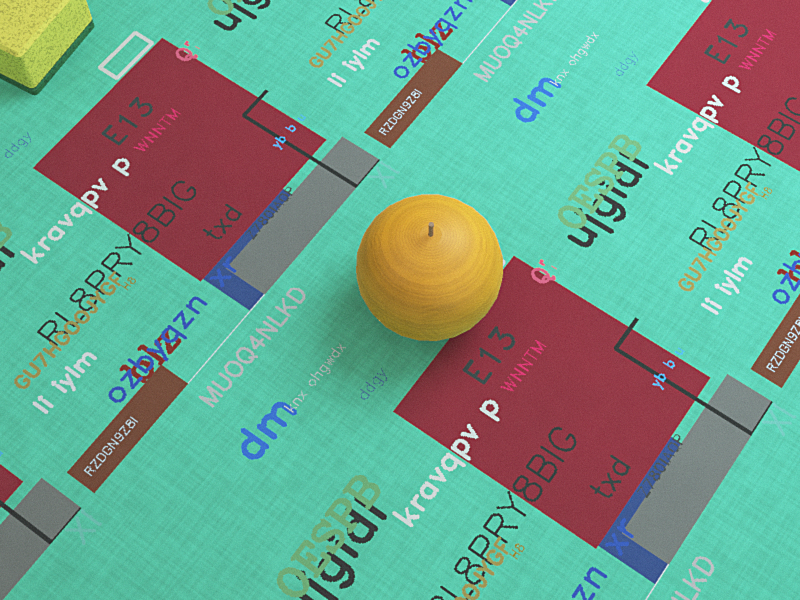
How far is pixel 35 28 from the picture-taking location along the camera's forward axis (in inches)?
28.35

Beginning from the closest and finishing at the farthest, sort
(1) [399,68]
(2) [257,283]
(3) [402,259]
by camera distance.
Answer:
(3) [402,259] → (2) [257,283] → (1) [399,68]

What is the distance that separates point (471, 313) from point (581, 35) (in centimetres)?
21.8

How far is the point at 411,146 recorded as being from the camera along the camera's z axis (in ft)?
2.401

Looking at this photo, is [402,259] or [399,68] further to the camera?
[399,68]

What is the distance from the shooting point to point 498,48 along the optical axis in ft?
2.499

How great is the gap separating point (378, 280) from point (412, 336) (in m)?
0.036

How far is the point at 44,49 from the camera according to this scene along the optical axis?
2.398ft

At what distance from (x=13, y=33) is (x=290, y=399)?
25.8 centimetres

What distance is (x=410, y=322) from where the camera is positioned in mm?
637

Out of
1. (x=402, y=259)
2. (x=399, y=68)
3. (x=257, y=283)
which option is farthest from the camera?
(x=399, y=68)

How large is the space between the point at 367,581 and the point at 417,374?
4.33 inches

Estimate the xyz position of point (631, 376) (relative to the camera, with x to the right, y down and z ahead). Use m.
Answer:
(0.119, 0.039, 0.670)

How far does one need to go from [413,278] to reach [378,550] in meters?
0.133

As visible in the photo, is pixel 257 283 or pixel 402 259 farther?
pixel 257 283

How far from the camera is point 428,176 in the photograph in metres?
0.723

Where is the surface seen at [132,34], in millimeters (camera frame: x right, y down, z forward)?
(-157, -156, 766)

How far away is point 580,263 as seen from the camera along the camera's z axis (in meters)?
0.699

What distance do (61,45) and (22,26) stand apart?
0.029m

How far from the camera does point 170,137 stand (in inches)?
28.92

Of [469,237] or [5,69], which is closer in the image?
[469,237]

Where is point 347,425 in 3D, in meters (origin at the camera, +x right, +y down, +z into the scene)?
(-0.027, 0.063, 0.658)

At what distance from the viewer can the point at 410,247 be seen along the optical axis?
2.057 ft
